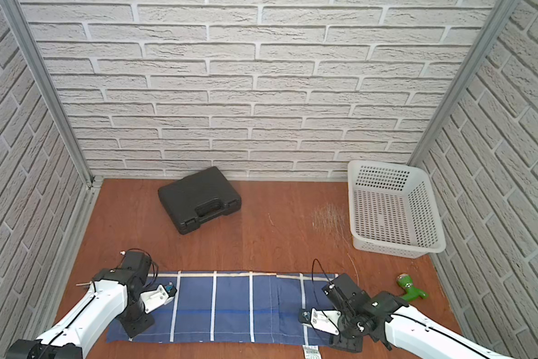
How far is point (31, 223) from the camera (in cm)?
91.8
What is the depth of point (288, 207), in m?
1.153
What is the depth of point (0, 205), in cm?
79.1
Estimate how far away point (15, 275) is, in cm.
85.3
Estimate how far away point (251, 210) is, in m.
1.143
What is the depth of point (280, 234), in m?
1.079
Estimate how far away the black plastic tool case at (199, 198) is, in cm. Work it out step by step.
Edges: (166, 213), (232, 184)
True span ~ 24.8 cm
Span in the image = sqrt((232 - 166)**2 + (213 - 184)**2) = 72 px
Focal length ~ 330 px
Distance from the camera = focal length * true span / span in the image = 330 * 24.8 / 72 = 113.7 cm
